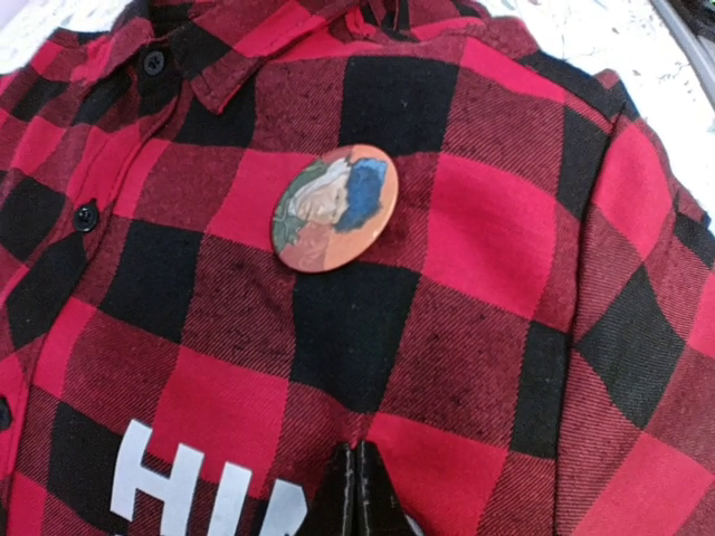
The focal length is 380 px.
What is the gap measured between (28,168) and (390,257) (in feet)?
0.622

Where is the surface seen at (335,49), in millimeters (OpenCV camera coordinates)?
(-7, -85, 137)

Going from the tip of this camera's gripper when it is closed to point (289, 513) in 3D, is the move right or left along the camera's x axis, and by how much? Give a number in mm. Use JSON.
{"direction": "left", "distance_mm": 18}

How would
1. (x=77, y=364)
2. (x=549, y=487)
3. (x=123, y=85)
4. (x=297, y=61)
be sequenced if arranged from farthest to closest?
(x=123, y=85), (x=297, y=61), (x=77, y=364), (x=549, y=487)

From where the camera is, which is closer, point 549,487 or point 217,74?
point 549,487

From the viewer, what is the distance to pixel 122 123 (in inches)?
5.86

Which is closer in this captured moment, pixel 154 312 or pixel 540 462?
pixel 540 462

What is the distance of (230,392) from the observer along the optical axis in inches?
4.08

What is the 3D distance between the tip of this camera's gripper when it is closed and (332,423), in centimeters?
1.1

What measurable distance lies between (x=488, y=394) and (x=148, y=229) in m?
0.125

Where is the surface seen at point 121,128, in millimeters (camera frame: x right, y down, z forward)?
(-108, -62, 147)

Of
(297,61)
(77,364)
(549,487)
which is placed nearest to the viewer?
(549,487)

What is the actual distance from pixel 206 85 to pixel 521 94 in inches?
4.63

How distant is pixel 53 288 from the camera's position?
0.376ft

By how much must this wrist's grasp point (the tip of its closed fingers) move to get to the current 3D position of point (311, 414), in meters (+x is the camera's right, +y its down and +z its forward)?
(-0.012, -0.010, 0.006)

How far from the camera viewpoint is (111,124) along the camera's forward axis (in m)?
0.149

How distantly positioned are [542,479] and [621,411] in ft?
0.100

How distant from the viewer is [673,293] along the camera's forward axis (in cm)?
9.7

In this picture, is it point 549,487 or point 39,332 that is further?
point 39,332

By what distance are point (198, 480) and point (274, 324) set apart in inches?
2.12

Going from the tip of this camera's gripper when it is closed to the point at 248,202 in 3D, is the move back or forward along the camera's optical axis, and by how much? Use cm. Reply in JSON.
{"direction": "forward", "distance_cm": 3.2}

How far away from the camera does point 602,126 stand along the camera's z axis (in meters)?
0.108

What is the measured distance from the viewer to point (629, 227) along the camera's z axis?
0.099m

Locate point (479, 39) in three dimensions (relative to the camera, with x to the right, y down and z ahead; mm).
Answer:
(46, -82, 119)

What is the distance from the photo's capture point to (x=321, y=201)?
112mm

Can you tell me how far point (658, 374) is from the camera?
0.087 meters

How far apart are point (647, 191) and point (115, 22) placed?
29.2 cm
